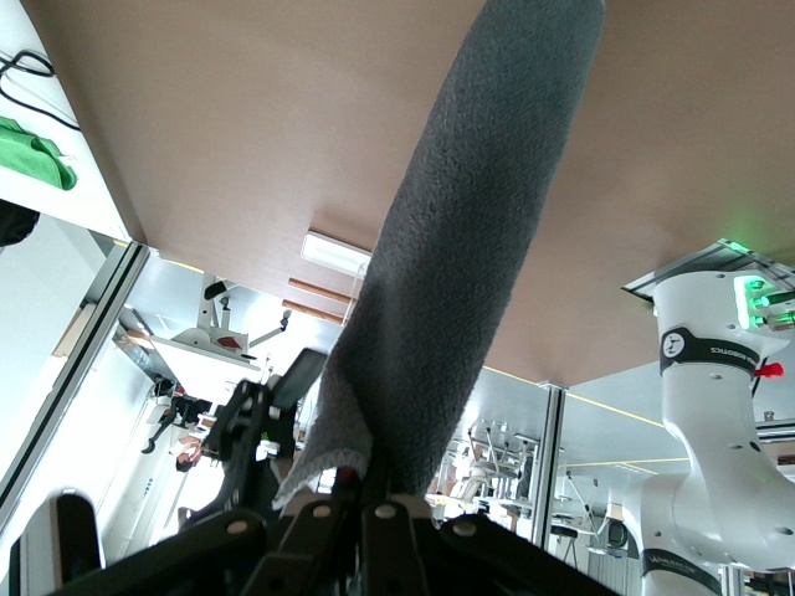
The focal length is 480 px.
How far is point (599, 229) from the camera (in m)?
0.696
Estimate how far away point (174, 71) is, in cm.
61.8
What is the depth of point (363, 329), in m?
0.171
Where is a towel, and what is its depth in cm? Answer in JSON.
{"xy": [406, 359], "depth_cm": 16.0}
